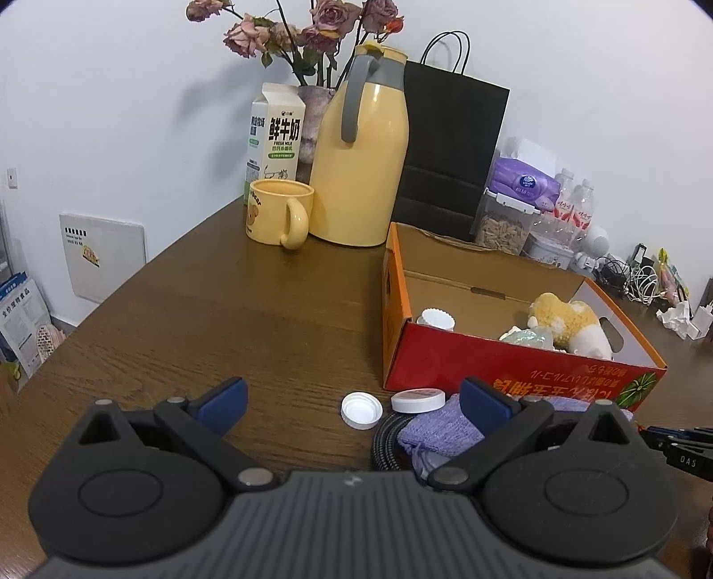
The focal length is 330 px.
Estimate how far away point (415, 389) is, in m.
0.260
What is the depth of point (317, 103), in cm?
50.4
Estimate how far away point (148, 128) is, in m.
0.651
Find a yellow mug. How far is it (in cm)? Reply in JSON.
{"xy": [279, 212], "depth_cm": 42.9}
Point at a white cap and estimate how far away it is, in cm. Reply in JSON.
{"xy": [361, 410], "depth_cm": 23.3}
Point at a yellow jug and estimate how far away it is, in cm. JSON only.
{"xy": [361, 178], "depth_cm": 44.9}
